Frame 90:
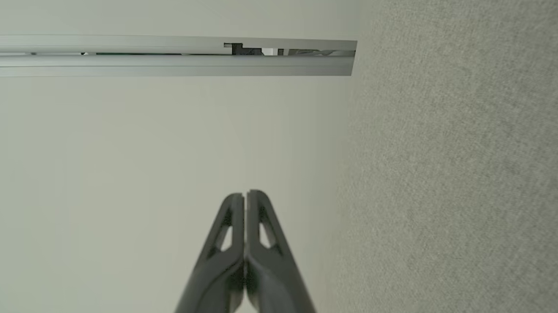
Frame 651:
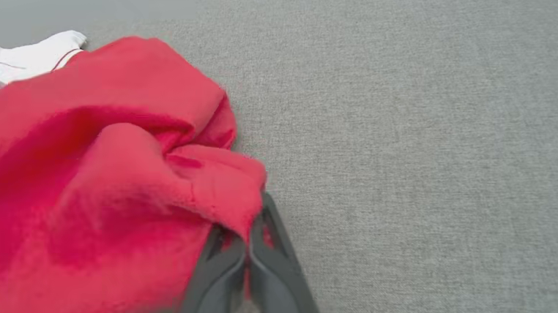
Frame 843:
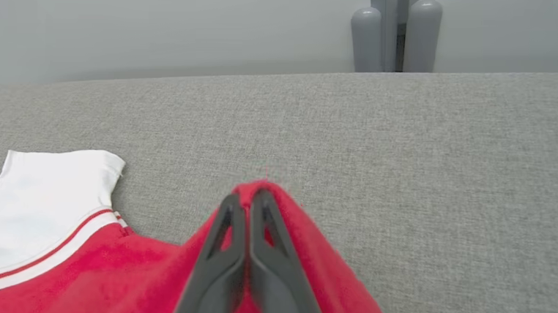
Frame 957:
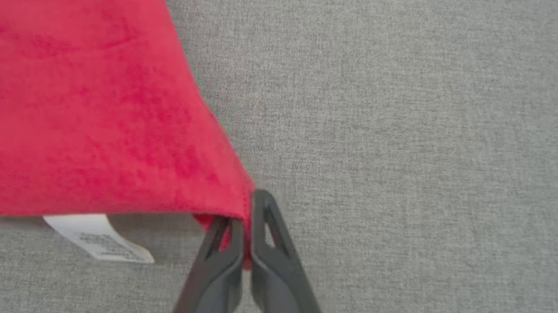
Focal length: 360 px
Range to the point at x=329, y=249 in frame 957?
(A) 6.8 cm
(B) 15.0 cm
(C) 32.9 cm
B
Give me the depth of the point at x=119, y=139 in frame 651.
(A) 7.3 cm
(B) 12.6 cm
B
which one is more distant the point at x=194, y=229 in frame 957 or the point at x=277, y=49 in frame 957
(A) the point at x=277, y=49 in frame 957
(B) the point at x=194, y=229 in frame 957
A
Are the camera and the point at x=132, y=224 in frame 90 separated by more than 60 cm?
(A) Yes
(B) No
A
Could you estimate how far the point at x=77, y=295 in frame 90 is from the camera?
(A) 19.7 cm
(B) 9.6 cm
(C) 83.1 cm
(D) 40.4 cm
C
